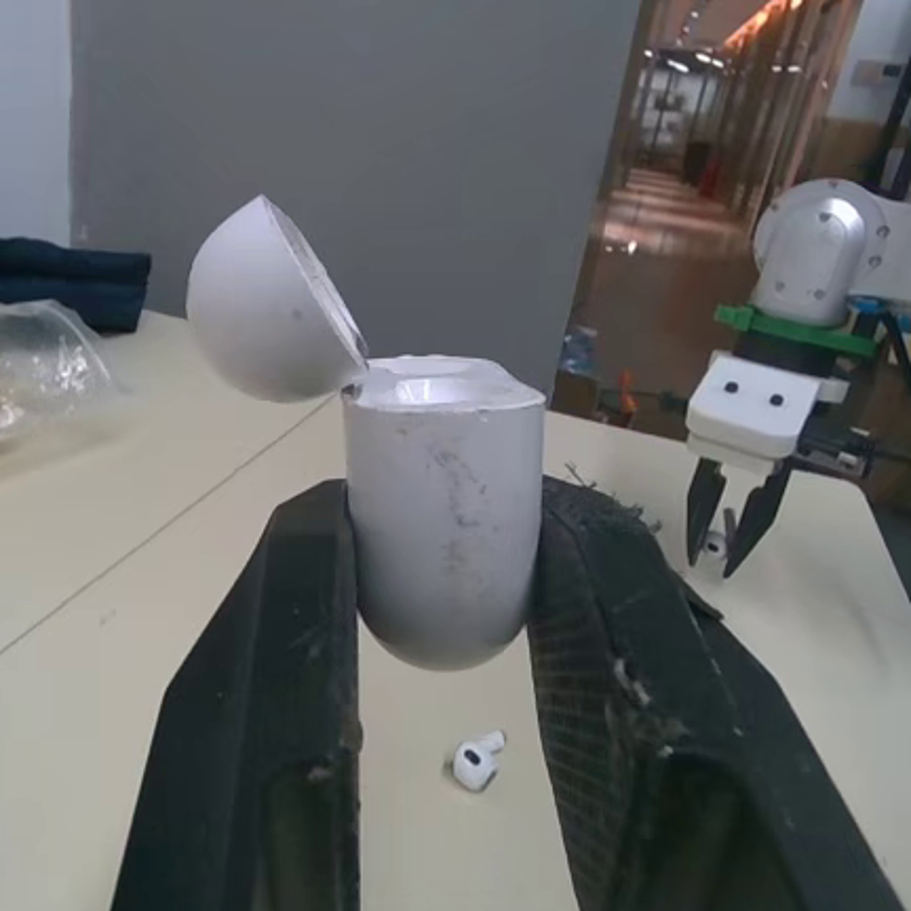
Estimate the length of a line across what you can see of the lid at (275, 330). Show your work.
Physical span ~ 2.1 cm
Edge pixels: (218, 229), (313, 398)
Apparent span = sqrt((313 - 218)**2 + (398 - 229)**2) = 194 px
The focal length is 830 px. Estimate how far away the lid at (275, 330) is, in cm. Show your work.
Depth = focal length * physical span / apparent span = 830 * 2.1 / 194 = 9.0 cm
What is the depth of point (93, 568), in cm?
37.1
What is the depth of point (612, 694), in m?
0.064
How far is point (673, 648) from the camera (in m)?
0.065
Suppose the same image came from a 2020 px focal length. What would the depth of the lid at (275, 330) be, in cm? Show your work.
Depth = focal length * physical span / apparent span = 2020 * 2.1 / 194 = 21.9 cm
